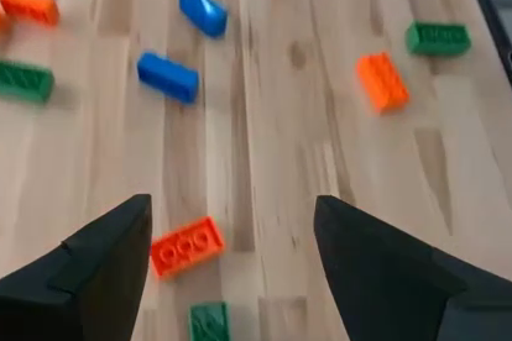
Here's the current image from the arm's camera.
1. Q: lateral offset of the green brick located at 209,330 from the end effector's fingertips. I need it in mm. Tell me briefly.
For the green brick located at 209,330: 6 millimeters left.
2. How far above or below the gripper's pointing line is the green brick located at 209,330 in the wrist camera image (mm)? Tell me briefly.
Around 195 millimeters down, I think.
3. From this vantage point, how far off is the green brick located at 209,330 (mm)? Tell me briefly.
323 millimeters, roughly.
